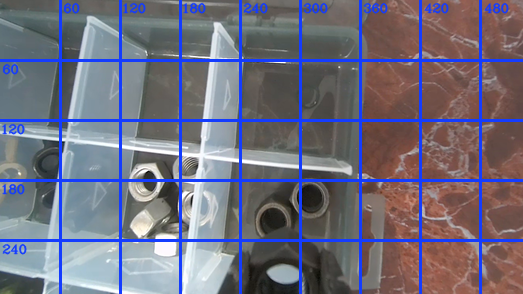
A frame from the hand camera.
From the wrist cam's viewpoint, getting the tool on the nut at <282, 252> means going up.
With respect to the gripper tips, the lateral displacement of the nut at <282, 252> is 0.2 cm right.
